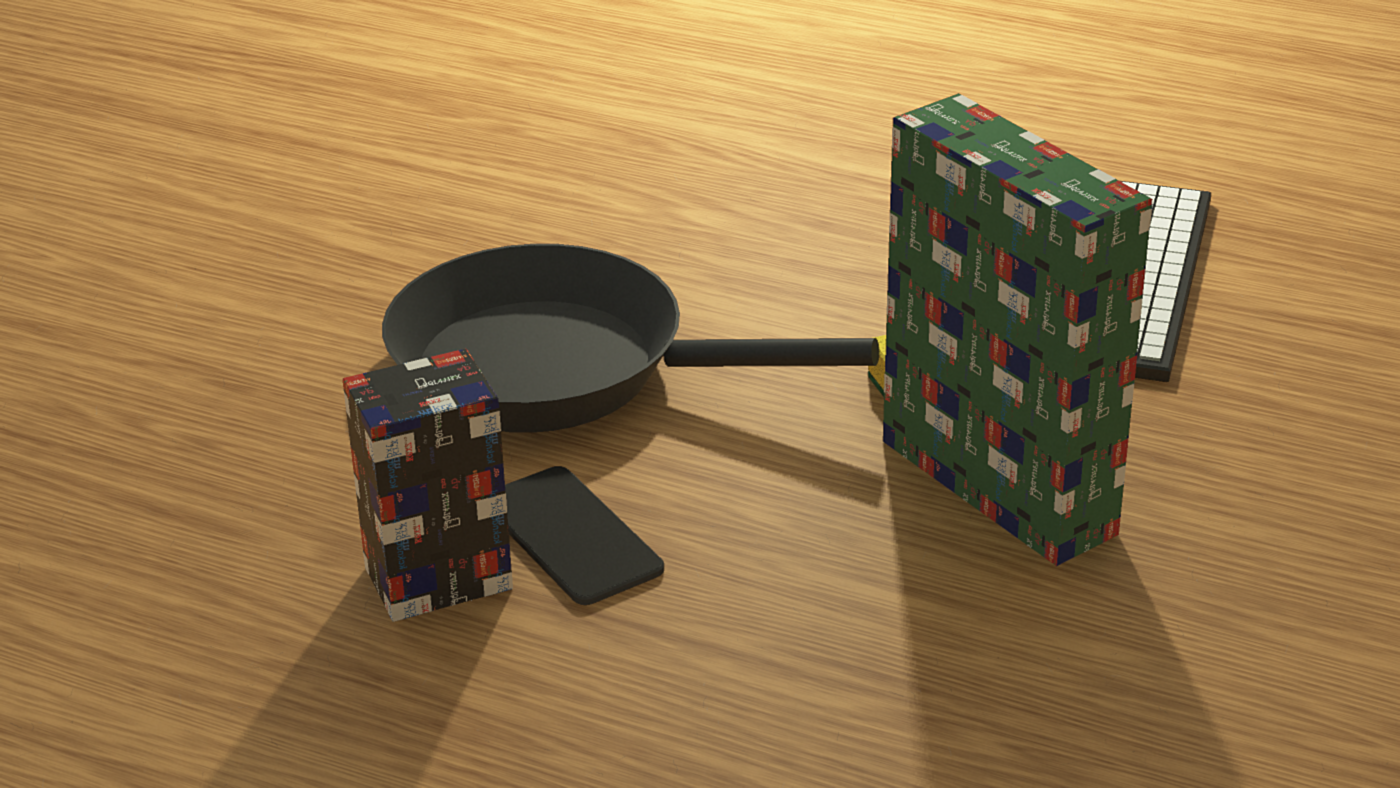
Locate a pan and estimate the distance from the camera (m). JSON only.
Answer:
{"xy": [571, 331], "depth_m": 1.989}

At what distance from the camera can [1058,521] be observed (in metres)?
1.70

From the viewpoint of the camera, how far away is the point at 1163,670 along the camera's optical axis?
1.63 metres

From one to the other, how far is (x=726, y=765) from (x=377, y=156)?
0.90 metres

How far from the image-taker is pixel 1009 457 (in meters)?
1.72

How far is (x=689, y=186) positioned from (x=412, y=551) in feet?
2.12

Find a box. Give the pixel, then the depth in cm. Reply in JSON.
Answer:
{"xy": [1012, 323], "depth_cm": 166.6}

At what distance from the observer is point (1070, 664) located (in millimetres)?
1634

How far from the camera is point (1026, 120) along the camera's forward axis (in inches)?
90.34

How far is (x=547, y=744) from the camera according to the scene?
5.171 feet

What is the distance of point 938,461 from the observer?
1.80m

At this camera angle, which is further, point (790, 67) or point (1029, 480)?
point (790, 67)

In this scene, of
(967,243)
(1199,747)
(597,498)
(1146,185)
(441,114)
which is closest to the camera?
(1199,747)

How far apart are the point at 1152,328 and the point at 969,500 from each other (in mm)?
272

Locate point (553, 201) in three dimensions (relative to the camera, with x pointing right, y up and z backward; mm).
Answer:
(-133, 175, -2180)

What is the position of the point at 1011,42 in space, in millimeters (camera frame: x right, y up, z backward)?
(317, 358, -2436)

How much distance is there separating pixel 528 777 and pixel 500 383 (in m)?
0.46

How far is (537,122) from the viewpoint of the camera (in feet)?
7.58
